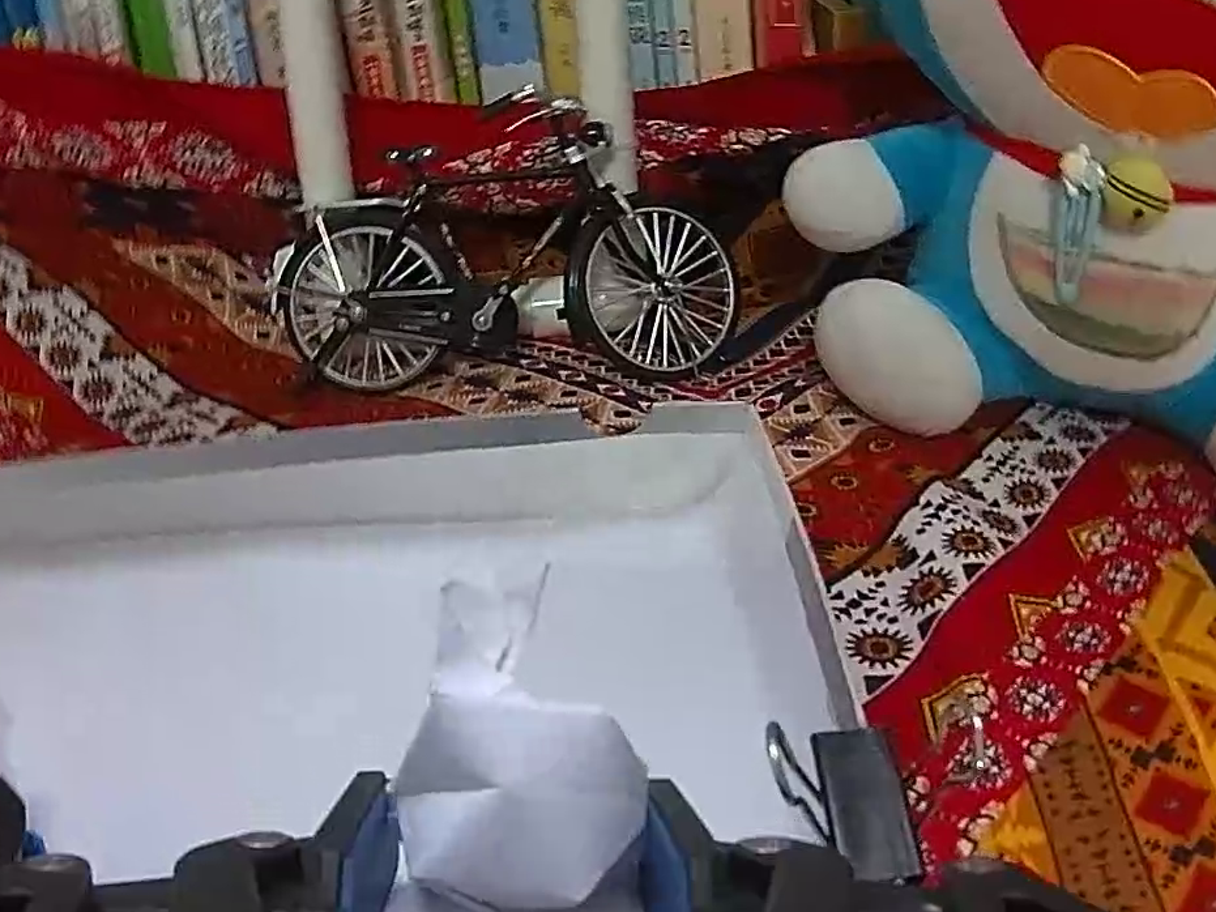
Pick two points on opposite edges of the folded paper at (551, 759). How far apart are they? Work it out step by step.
True size ≈ 3.1 cm
Edge pixels: (419, 726), (647, 783)
Size in pixels = √((647 - 419)² + (783 - 726)²) = 235 px
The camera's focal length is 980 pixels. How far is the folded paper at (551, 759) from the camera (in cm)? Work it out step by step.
Distance = focal length · true size / size in pixels = 980 · 3.1 / 235 = 12.9 cm
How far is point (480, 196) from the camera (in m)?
0.354
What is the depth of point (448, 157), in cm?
35.8
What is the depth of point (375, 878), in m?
0.111
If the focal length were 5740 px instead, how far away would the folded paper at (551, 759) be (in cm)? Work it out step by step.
Distance = focal length · true size / size in pixels = 5740 · 3.1 / 235 = 75.7 cm
